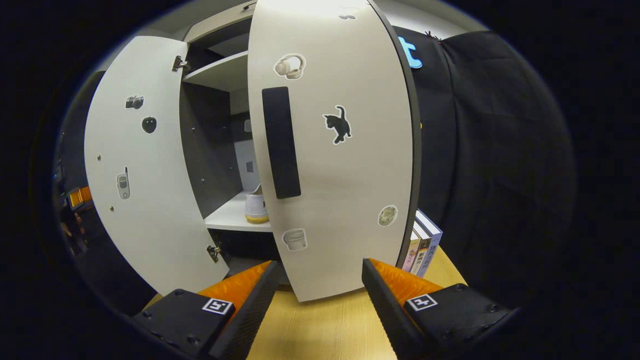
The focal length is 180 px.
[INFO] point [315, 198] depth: 0.27m
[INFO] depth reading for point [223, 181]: 0.49m
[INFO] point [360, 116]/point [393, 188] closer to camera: point [360, 116]
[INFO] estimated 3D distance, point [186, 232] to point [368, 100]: 0.48m
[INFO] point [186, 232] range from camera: 0.30m
